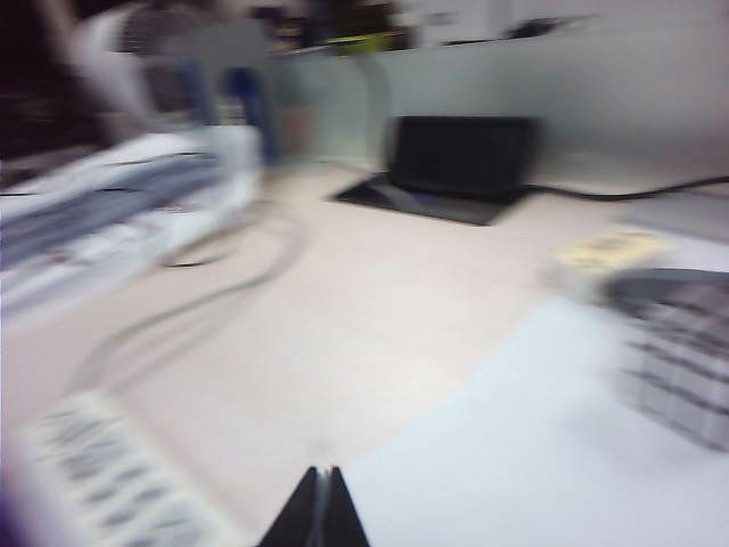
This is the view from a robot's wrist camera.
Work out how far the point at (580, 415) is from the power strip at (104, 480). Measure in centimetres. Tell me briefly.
Just about 26.8 cm.
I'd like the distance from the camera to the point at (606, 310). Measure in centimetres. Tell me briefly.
Approximately 39.3 cm.
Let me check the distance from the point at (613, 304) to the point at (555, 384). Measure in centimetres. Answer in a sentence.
I'd say 10.0 cm.
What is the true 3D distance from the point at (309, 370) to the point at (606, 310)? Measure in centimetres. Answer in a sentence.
My estimate is 22.9 cm.
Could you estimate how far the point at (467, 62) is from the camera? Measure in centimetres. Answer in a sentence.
It's about 66.3 cm away.
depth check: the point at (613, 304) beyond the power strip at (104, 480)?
Yes
